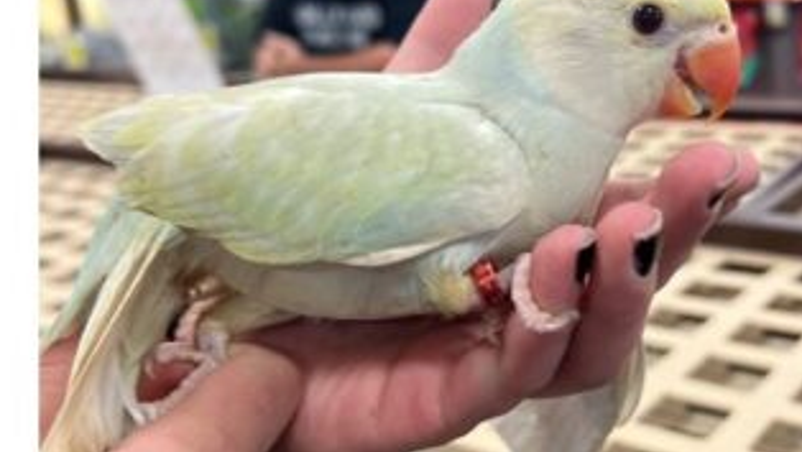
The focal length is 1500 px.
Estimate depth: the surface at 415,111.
359 millimeters

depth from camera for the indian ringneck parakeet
351 millimeters

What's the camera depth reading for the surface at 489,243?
357 millimeters

